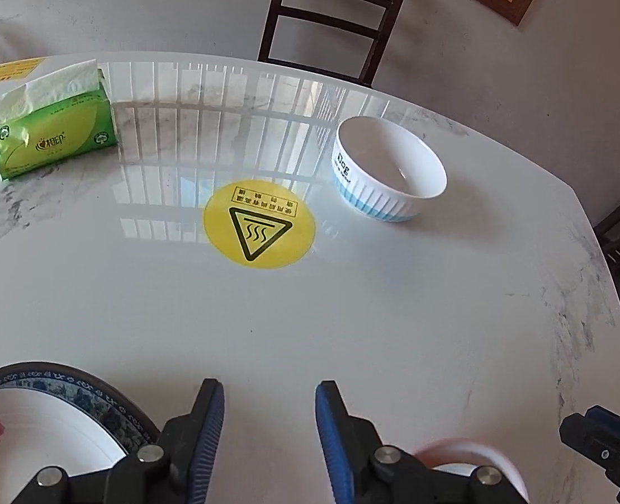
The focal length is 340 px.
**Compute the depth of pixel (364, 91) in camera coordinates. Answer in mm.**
Around 511 mm.

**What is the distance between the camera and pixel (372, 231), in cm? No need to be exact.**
Its depth is about 33 cm.

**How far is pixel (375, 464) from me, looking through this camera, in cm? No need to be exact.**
Somewhere near 7 cm.

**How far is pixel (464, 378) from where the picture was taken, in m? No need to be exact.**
0.27 m from the camera.

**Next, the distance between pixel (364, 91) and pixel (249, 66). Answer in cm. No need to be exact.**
Somewhere around 18 cm.

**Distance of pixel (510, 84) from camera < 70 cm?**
no

